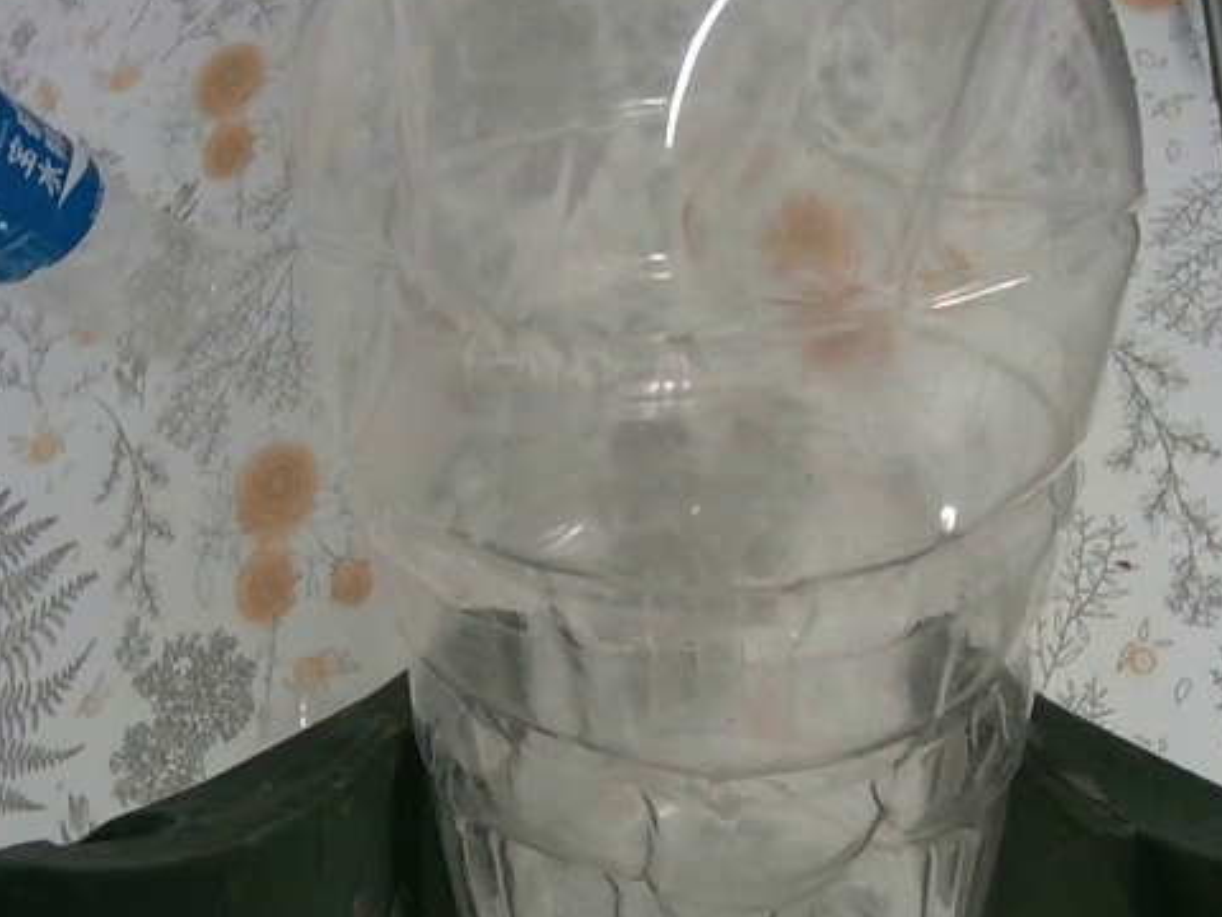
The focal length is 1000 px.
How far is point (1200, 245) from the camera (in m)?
0.340
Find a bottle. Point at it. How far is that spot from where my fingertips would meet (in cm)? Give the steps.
Where the fingertips would meet: at (719, 642), depth: about 14.9 cm
Bottle: at (11, 202), depth: about 34.9 cm
Forward = object depth - fingertip depth = 34.9 - 14.9 = 20.0 cm
Right of the fingertips: about -24.9 cm
Down from the fingertips: about -13.0 cm
Straight-line distance = sqrt(forward^2 + right^2 + down^2) = sqrt(20.0^2 + (-24.9)^2 + (-13.0)^2) = 34.5 cm
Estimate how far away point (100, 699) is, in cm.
40.8
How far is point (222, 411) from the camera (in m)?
0.429
